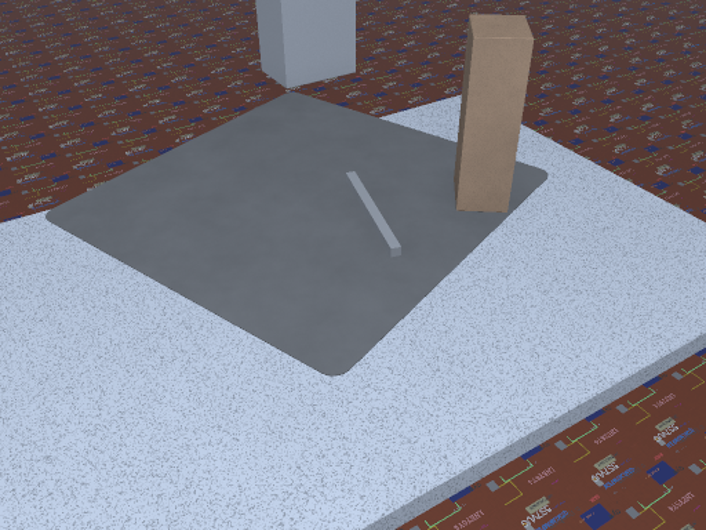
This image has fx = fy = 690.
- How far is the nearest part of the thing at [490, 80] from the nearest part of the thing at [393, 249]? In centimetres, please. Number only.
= 9.3
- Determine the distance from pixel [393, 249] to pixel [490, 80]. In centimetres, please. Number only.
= 20.2
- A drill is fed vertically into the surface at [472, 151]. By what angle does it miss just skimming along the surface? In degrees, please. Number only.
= 0
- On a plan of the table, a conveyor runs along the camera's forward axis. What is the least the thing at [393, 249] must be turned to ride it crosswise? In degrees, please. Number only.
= 73
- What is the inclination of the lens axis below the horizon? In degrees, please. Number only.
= 37
